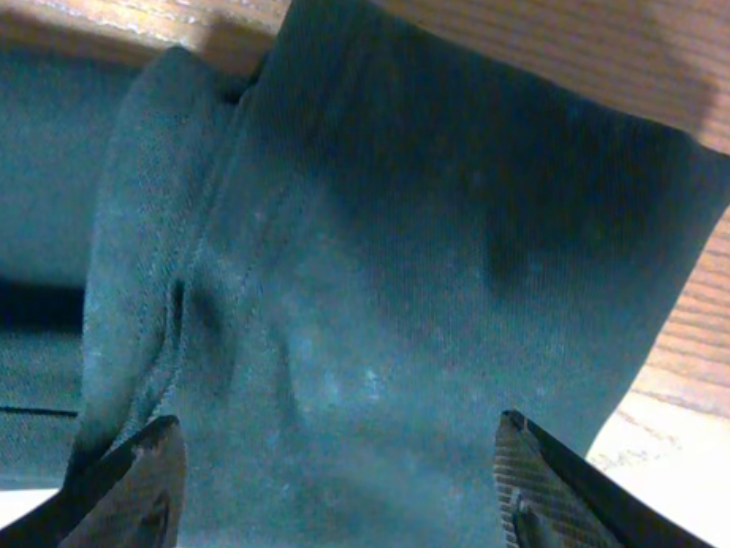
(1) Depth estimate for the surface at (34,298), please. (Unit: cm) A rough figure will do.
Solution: ~14 cm
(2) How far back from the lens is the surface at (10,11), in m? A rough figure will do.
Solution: ~0.12 m
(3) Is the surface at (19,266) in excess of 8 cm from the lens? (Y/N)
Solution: Y
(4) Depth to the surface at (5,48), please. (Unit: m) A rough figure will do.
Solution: ~0.13 m
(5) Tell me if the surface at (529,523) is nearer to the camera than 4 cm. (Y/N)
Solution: N
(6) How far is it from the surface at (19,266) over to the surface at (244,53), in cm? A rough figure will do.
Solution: ~9 cm
